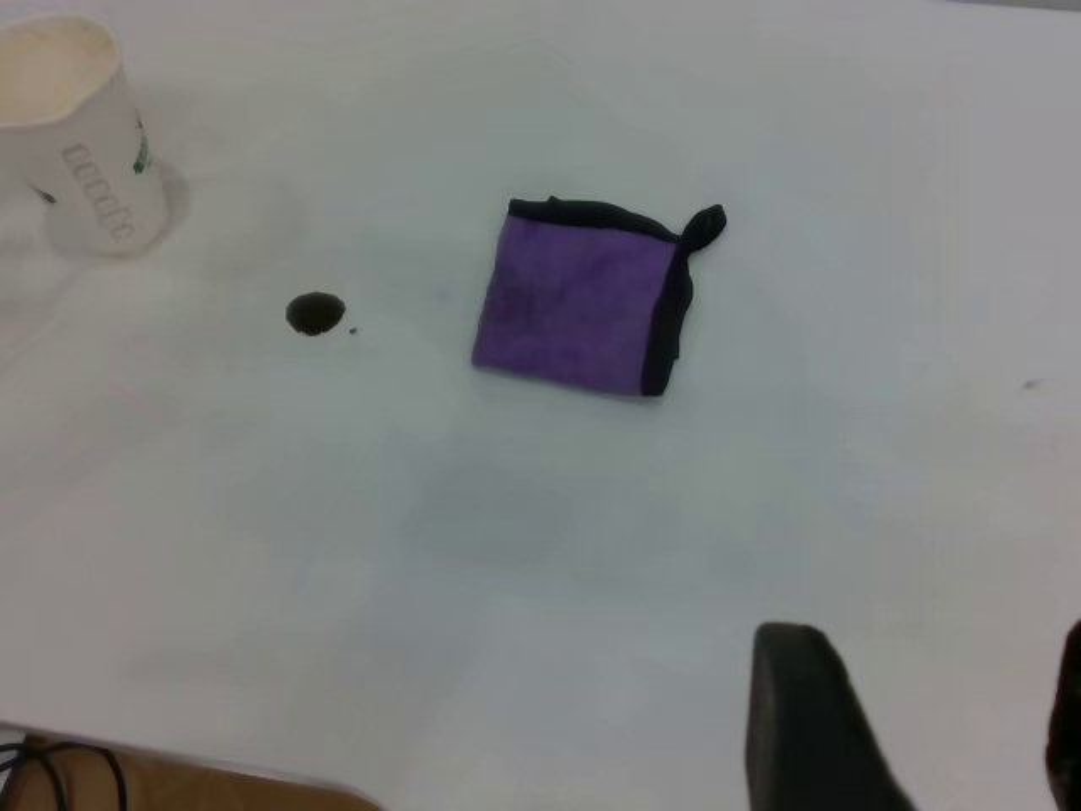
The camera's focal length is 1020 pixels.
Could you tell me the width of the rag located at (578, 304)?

0.115 m

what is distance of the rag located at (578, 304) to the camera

0.582 m

